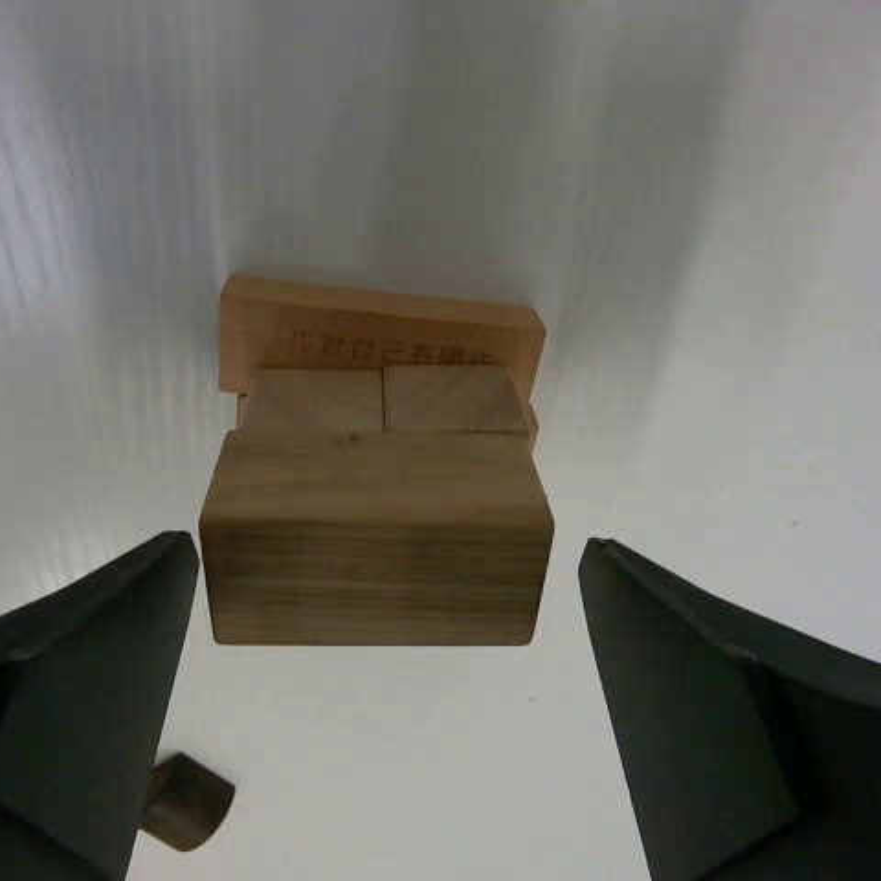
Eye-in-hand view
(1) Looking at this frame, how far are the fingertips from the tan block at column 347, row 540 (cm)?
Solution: 2.9 centimetres
